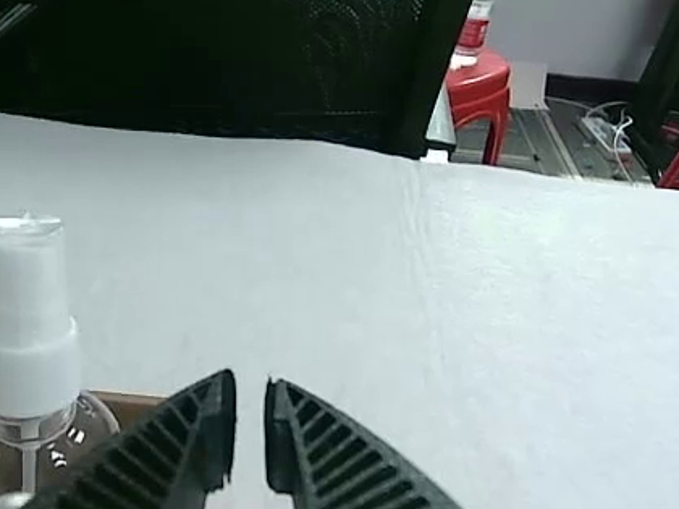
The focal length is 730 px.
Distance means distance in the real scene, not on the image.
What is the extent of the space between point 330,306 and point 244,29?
312 millimetres

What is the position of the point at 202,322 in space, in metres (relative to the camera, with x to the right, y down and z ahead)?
(-0.066, 0.033, 0.349)

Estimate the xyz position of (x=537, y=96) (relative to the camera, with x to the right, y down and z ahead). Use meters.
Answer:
(0.579, -0.465, 2.215)

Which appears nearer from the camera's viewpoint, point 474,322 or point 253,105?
point 474,322

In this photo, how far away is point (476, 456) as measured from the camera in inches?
12.53

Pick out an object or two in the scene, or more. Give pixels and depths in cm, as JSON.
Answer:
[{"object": "black chair", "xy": [210, 23], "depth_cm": 59.0}]

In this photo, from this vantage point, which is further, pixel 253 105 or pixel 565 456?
pixel 253 105

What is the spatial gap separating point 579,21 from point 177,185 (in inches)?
80.08

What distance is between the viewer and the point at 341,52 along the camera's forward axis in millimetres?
609

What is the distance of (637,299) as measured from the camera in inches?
16.78

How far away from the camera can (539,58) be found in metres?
2.274

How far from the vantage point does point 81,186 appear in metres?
0.412

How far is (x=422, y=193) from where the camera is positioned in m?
0.463

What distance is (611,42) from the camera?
223.0 cm

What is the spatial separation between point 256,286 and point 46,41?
0.367 m

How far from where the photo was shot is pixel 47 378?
165mm

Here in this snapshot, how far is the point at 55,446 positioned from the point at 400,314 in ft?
0.727

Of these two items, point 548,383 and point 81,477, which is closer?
point 81,477
